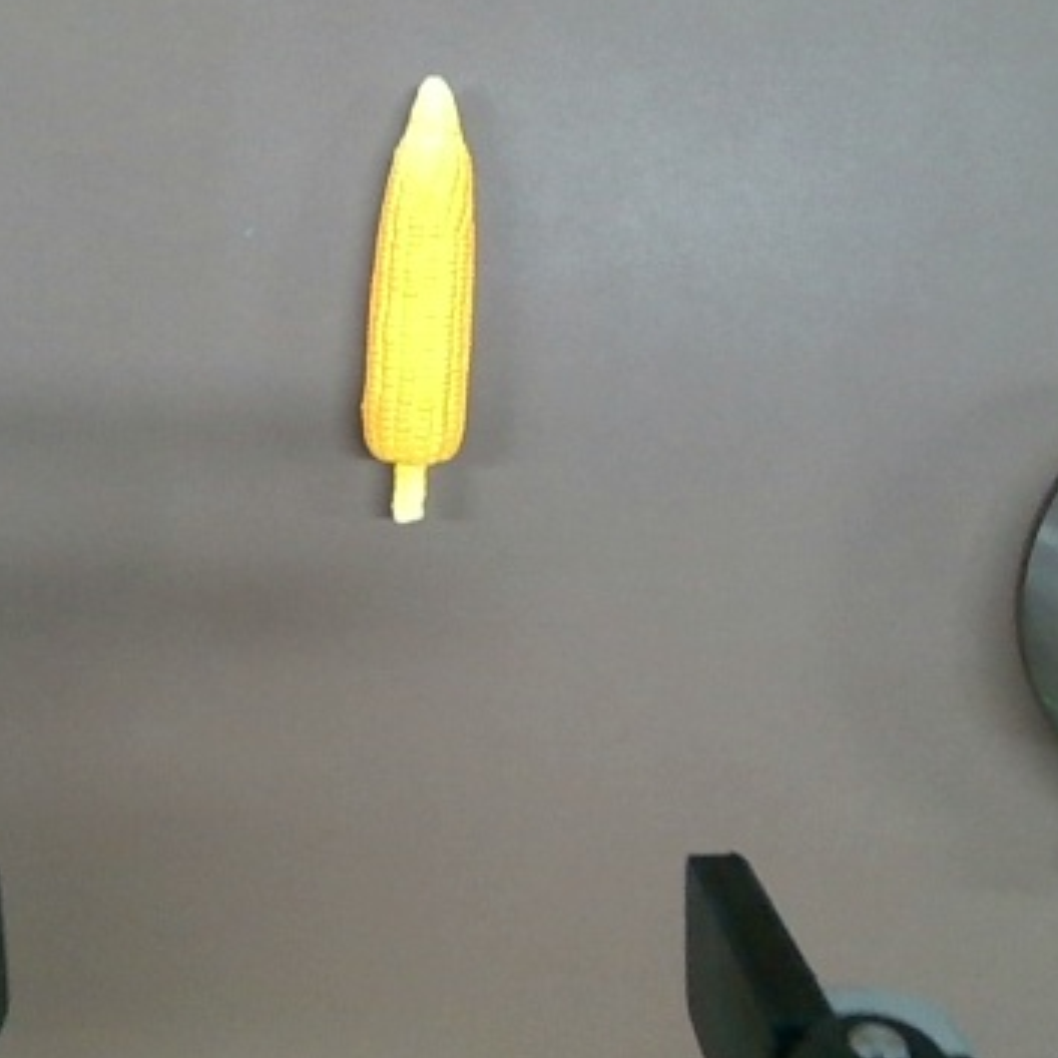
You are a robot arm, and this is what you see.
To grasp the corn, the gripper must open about 0.05 m.
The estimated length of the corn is 0.21 m.
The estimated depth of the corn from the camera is 0.53 m.
